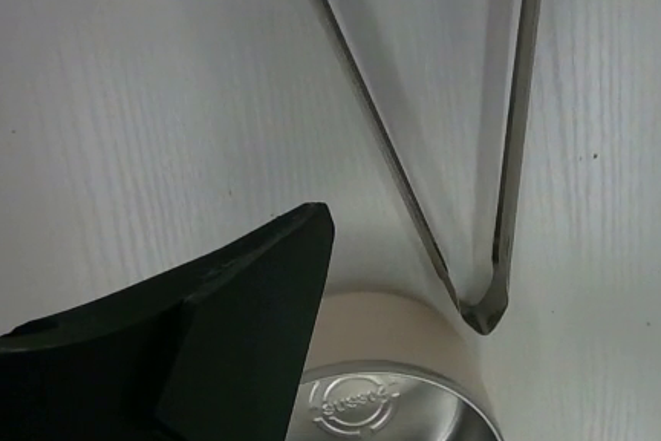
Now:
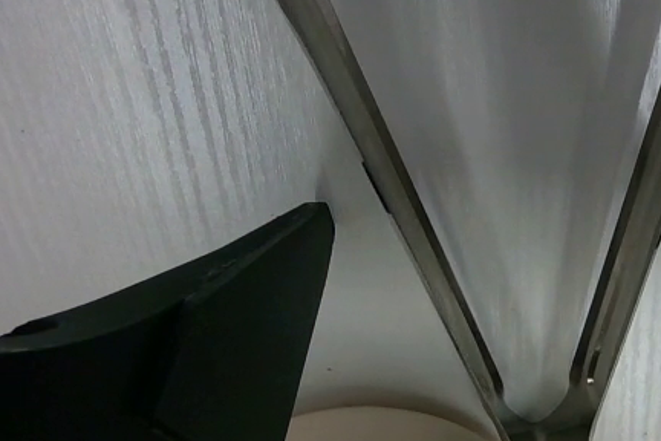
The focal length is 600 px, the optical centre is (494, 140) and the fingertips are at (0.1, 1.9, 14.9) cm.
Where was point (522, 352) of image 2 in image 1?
[458, 243]
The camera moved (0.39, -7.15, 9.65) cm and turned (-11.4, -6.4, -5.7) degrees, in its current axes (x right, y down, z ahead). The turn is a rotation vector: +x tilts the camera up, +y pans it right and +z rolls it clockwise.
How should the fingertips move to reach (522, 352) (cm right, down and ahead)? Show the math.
Match in image 1: (458, 243)
Lens distortion: small
Corrected for the turn = (458, 243) rotated by (11.4, 6.4, 5.7) degrees = (521, 122)
Parallax in y = 122 - 352 = -230 px
Pixels from centre = 122 - 140 = -18 px
Depth = (focal length * move down - pixels from centre * move ahead) / parallax = (600 * (-7.15) - (-18) * 9.65) / (-230) = (-4290 - (-173.7)) / (-230) = -4116.3 / (-230) = 17.9 cm
Right of the camera = (x - centre x) * depth / focal length = (522 - 494) * 17.9 / 600 = 0.8 cm
Down from the camera = (y - centre y) * depth / focal length = (352 - 140) * 17.9 / 600 = 6.3 cm
Offset = (right, down, depth) - fingertips = (0.8, 6.3, 17.9) - (0.1, 1.9, 14.9) = (0.7, 4.4, 3.0) cm
Between the fingers? no
